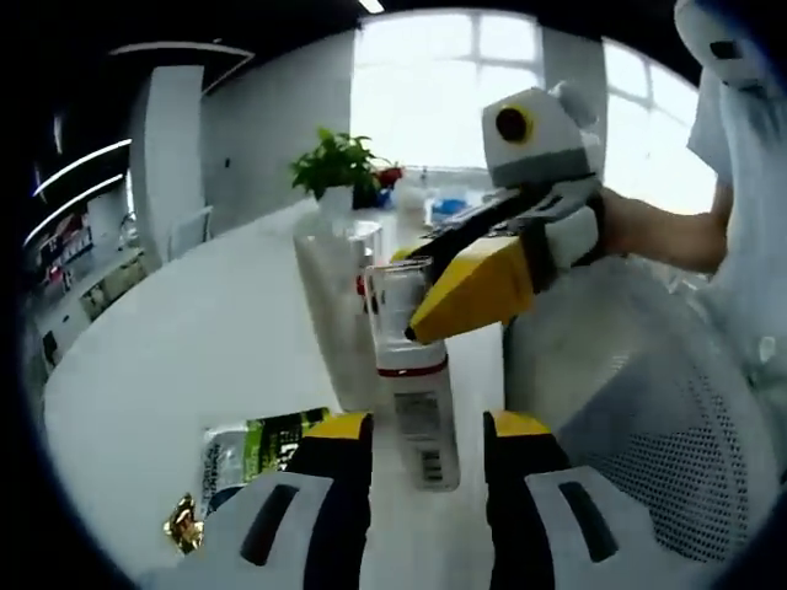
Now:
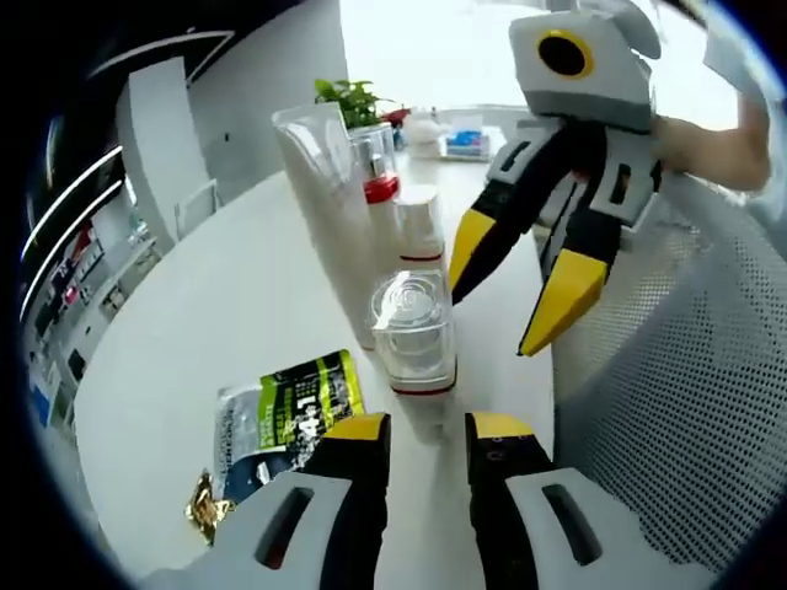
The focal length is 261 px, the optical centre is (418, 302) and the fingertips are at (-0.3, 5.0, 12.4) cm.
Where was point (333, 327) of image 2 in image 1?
[315, 386]
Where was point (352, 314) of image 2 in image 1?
[333, 373]
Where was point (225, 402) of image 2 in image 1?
[211, 437]
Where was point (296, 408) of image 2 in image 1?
[281, 452]
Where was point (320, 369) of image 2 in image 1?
[303, 421]
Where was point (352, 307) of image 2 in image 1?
[334, 367]
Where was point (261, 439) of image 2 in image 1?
[246, 474]
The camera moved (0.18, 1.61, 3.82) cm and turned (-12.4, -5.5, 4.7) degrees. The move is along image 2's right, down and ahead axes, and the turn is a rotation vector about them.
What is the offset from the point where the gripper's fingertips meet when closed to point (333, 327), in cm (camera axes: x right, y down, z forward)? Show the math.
In image 1: (315, 386)
Lens distortion: too large to triangulate
Depth ≈ 24.6 cm
Right of the camera ≈ -8.3 cm
Down from the camera ≈ 2.5 cm
Offset = (right, down, depth) − fingertips = (-8.3, 2.5, 24.6) − (-0.3, 5.0, 12.4) = (-8.0, -2.5, 12.2) cm
Between the fingers? no
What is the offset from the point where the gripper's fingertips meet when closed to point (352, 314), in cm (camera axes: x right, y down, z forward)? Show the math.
In image 1: (333, 373)
Lens distortion: too large to triangulate
Depth ≈ 15.4 cm
Right of the camera = (x − centre x) × depth / focal length = (352 − 418) × 15.4 / 261 = -3.9 cm
Down from the camera = (y − centre y) × depth / focal length = (314 − 302) × 15.4 / 261 = 0.7 cm
Offset = (right, down, depth) − fingertips = (-3.9, 0.7, 15.4) − (-0.3, 5.0, 12.4) = (-3.6, -4.3, 3.0) cm
Between the fingers? no
